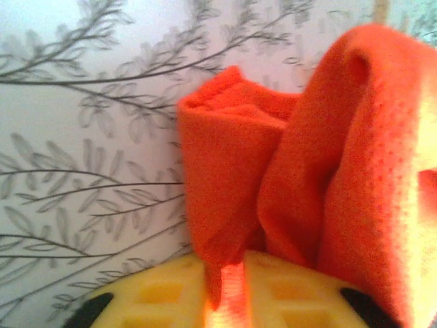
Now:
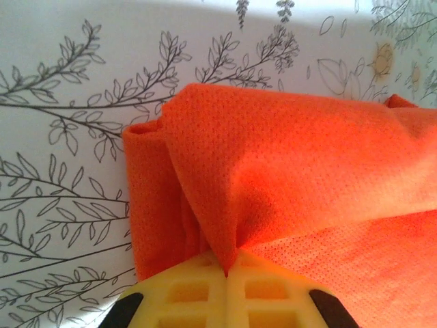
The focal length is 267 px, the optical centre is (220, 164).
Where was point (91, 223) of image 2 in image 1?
[133, 211]
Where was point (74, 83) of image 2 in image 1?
[102, 49]
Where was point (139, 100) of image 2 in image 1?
[171, 67]
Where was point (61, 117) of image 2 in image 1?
[92, 94]
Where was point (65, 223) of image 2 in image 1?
[108, 215]
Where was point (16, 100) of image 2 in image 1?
[39, 75]
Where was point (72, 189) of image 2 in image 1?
[111, 177]
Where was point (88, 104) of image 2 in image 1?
[119, 76]
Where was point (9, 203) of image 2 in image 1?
[47, 202]
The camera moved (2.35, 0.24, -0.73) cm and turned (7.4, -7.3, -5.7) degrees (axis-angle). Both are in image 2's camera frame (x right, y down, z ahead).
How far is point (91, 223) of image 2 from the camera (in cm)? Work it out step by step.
In image 1: (133, 211)
Lens distortion: small
Corrected for the turn = (133, 211) rotated by (-7.4, 7.3, 5.7) degrees = (161, 238)
Shift in x = 161 − 91 = 70 px
Pixels from centre = 161 − 220 = -59 px
Depth = (focal length × move right − pixels from centre × move ahead) / shift = (267 × 2.35 − (-59) × (-0.73)) / 70 = (627.45 − 43.07) / 70 = 584.38 / 70 = 8.3 cm
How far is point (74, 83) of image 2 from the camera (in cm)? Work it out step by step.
In image 1: (102, 49)
Lens distortion: small
Corrected for the turn = (102, 49) rotated by (-7.4, 7.3, 5.7) degrees = (154, 83)
Shift in x = 154 − 74 = 80 px
Pixels from centre = 154 − 220 = -66 px
Depth = (focal length × move right − pixels from centre × move ahead) / shift = (267 × 2.35 − (-66) × (-0.73)) / 80 = (627.45 − 48.18) / 80 = 579.27 / 80 = 7.2 cm
